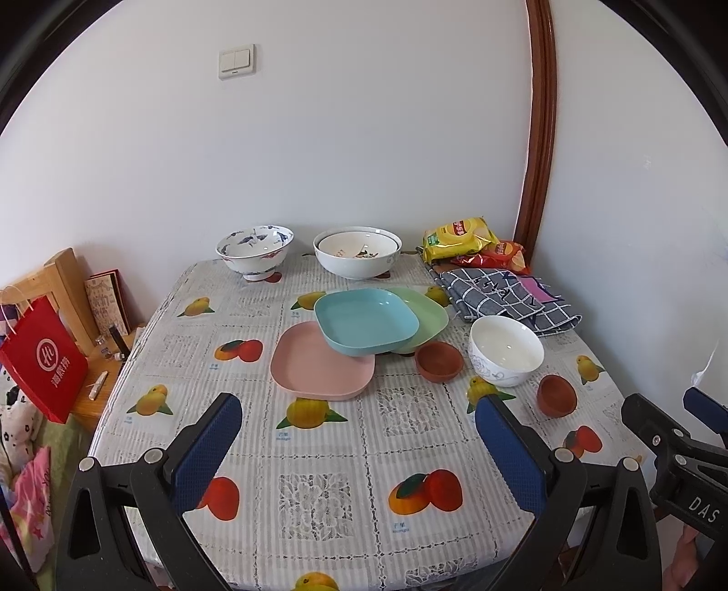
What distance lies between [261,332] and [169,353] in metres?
0.176

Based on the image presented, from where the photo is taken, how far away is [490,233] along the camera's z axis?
58.3cm

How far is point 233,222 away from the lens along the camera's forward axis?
0.643 metres

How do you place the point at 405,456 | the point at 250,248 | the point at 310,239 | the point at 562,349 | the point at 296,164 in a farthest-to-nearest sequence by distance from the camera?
the point at 310,239 > the point at 250,248 > the point at 296,164 > the point at 562,349 > the point at 405,456

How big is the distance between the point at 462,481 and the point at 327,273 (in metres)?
0.498

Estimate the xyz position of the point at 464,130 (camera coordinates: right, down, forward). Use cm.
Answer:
(27.4, -48.4, 57.5)

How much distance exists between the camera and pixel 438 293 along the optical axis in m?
0.555

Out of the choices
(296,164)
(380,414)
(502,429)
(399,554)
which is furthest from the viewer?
(296,164)

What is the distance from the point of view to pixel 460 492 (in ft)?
0.828

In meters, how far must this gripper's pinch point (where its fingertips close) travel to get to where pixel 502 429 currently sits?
0.068

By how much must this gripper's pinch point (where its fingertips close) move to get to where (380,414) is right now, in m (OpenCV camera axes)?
(0.027, 0.089, 0.210)

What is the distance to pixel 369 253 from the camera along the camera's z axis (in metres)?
0.672

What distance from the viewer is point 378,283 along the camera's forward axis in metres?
0.589

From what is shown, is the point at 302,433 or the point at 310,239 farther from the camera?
the point at 310,239

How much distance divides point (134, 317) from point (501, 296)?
42.62 inches

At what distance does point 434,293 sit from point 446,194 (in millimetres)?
318

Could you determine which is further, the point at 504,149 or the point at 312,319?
the point at 504,149

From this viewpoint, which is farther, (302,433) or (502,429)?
(302,433)

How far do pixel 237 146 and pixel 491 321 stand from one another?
2.176 feet

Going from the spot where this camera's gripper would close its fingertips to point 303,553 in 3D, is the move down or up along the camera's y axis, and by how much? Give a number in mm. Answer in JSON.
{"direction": "down", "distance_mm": 197}

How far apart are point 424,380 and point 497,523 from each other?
22.4 centimetres

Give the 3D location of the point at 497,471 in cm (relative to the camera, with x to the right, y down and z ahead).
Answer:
(16.4, 18.5, 26.7)

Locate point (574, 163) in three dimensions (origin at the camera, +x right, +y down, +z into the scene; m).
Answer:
(0.564, -0.401, 0.489)

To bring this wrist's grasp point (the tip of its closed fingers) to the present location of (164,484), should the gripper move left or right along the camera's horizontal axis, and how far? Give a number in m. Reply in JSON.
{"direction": "left", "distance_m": 0.056}

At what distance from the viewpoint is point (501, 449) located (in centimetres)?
8.6

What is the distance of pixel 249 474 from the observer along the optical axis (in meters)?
0.263

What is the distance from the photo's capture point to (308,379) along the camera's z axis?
0.375 metres
